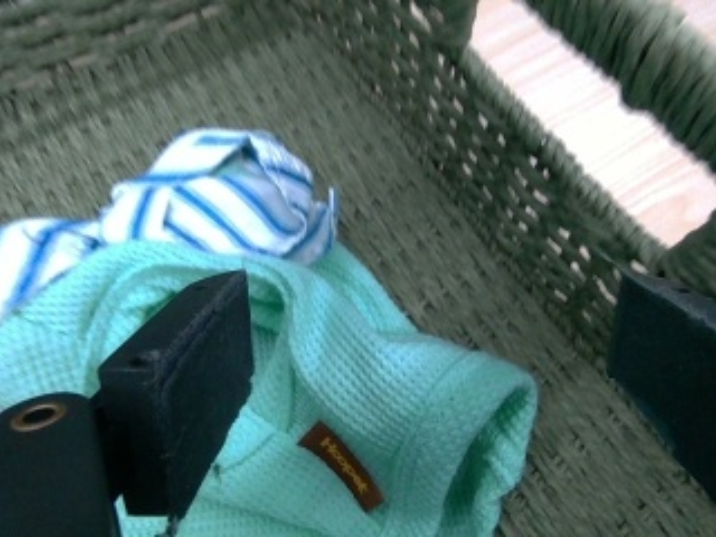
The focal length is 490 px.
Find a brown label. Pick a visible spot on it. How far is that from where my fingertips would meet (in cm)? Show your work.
Where the fingertips would meet: pixel (433, 296), depth: about 11.2 cm
Brown label: pixel (318, 441), depth: about 15.2 cm
Forward = object depth - fingertip depth = 15.2 - 11.2 = 4.0 cm
Right of the fingertips: about -3.2 cm
Down from the fingertips: about 4.8 cm
Total distance = sqrt(forward^2 + right^2 + down^2) = sqrt(4.0^2 + (-3.2)^2 + 4.8^2) = 7.0 cm
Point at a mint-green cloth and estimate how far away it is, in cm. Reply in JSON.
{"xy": [426, 406], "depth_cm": 12.6}
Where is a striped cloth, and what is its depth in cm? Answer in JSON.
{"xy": [220, 200], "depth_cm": 16.4}
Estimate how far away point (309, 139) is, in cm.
21.5
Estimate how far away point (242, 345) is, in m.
0.094
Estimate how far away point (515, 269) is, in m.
0.185
